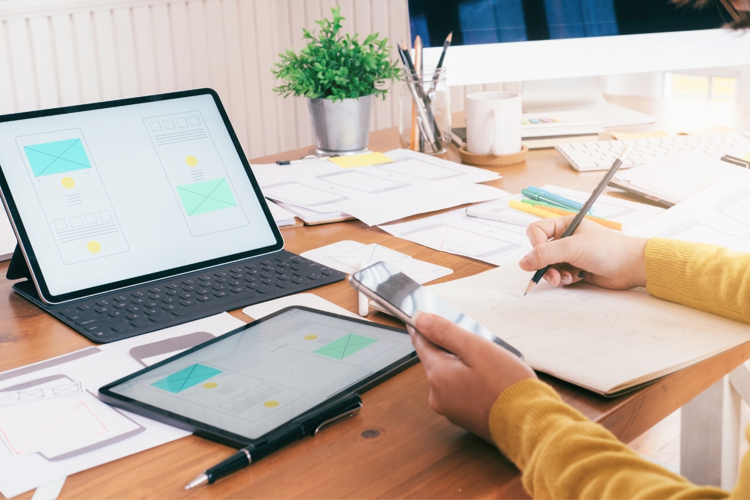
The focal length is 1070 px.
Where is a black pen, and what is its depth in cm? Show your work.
Location: (282, 439)
Edges: (185, 488), (360, 399)
Apparent size = √((360 - 185)² + (488 - 399)²) = 196 px
Physical size ≈ 12.8 cm
Depth = focal length · physical size / apparent size = 1070 · 12.8 / 196 = 69.9 cm
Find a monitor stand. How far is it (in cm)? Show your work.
Location: (578, 100)
Edges: (522, 87), (655, 119)
Apparent size = √((655 - 522)² + (119 - 87)²) = 137 px
Physical size ≈ 19.3 cm
Depth = focal length · physical size / apparent size = 1070 · 19.3 / 137 = 150.7 cm
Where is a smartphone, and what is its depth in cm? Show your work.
Location: (413, 300)
Edges: (353, 273), (522, 355)
Apparent size = √((522 - 353)² + (355 - 273)²) = 188 px
Physical size ≈ 13.2 cm
Depth = focal length · physical size / apparent size = 1070 · 13.2 / 188 = 75.1 cm
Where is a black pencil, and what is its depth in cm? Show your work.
Location: (584, 212)
Edges: (525, 293), (627, 149)
Apparent size = √((627 - 525)² + (293 - 149)²) = 176 px
Physical size ≈ 15.1 cm
Depth = focal length · physical size / apparent size = 1070 · 15.1 / 176 = 91.8 cm
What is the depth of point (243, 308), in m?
0.888
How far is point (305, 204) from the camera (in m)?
1.142
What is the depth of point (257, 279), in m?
0.940
